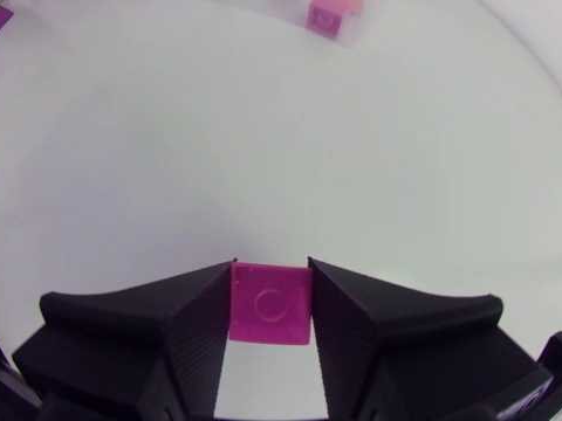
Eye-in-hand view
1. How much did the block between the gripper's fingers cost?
I can't tell what the block cost from a photo.
2. Nearer to camera: the pink brick at pixel (269,304), or the spot at pixel (328,90)?
The pink brick at pixel (269,304) is nearer the lens.
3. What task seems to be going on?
The gripper seems to be picking up or placing a small magenta brick.
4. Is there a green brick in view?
No, there isn't a green brick in view.
